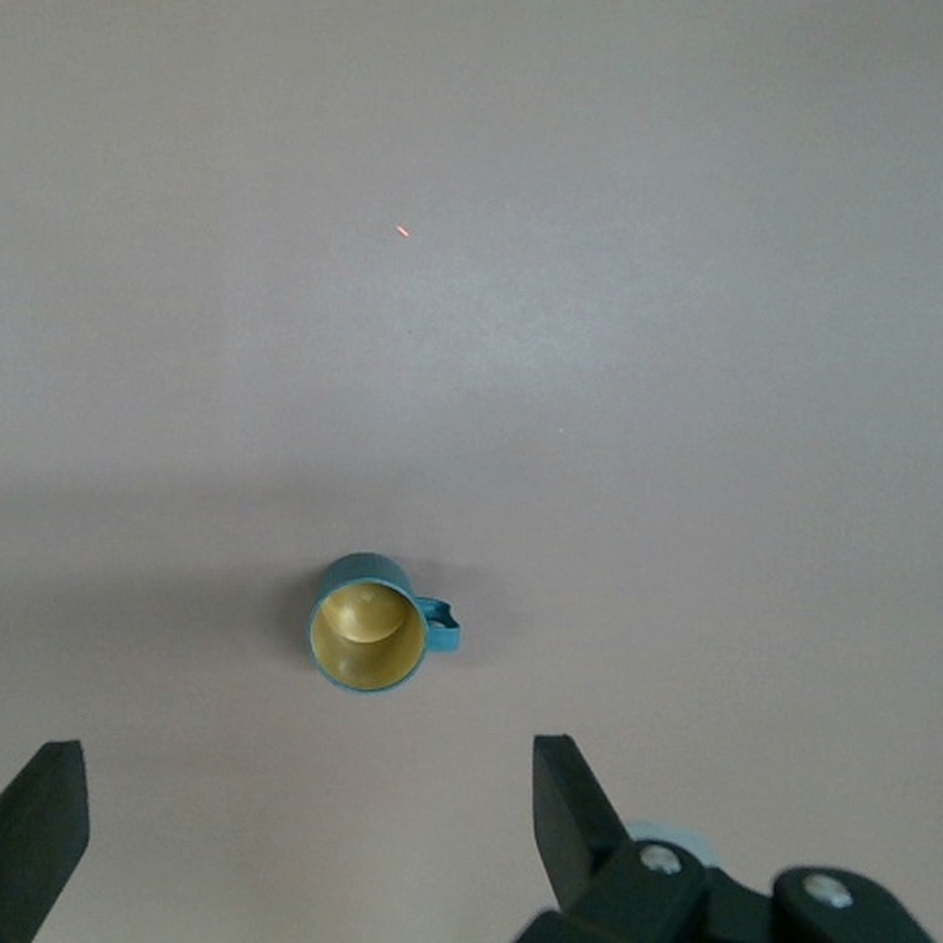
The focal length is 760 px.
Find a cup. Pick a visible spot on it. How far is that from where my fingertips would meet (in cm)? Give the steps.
Where the fingertips would meet: pixel (310, 751), depth: about 16.4 cm
Cup: pixel (376, 629), depth: about 61.1 cm
Forward = object depth - fingertip depth = 61.1 - 16.4 = 44.7 cm
Right of the fingertips: about 2.3 cm
Down from the fingertips: about 6.5 cm
Distance = sqrt(forward^2 + right^2 + down^2) = sqrt(44.7^2 + 2.3^2 + 6.5^2) = 45.2 cm
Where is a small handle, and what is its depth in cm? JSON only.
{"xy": [441, 627], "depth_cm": 55.3}
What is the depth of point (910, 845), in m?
0.633
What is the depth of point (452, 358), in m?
0.588
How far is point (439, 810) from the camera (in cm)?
63.4
